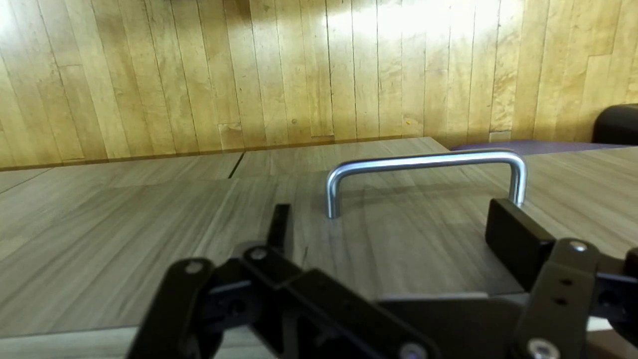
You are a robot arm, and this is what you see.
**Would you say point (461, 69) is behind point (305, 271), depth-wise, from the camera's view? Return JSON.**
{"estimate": true}

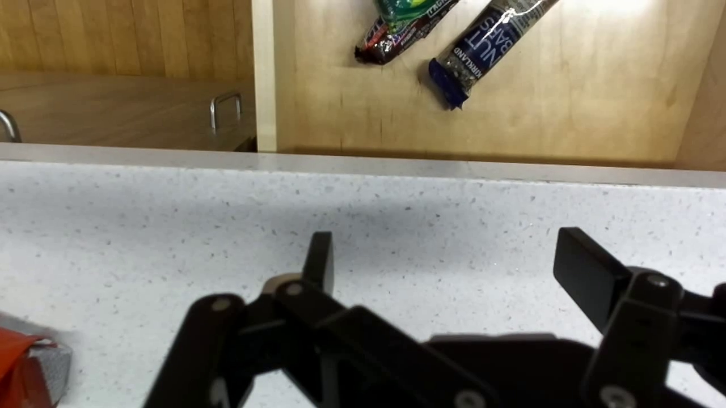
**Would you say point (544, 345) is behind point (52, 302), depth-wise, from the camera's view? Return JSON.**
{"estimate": false}

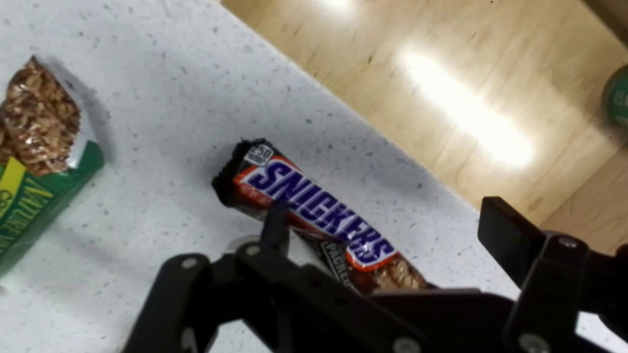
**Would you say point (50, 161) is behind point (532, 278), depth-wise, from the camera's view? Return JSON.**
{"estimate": true}

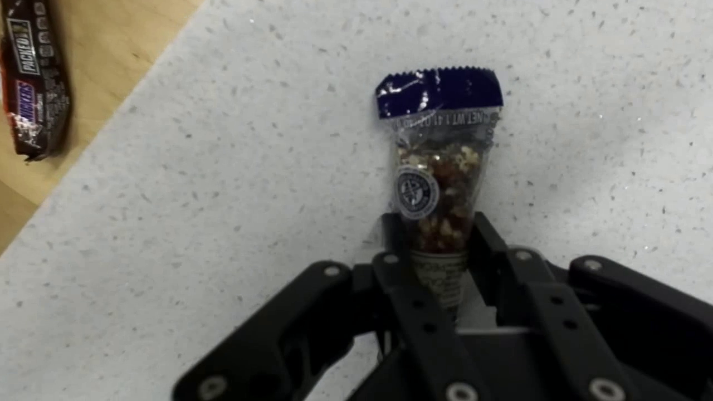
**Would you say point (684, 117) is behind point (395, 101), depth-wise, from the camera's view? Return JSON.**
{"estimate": true}

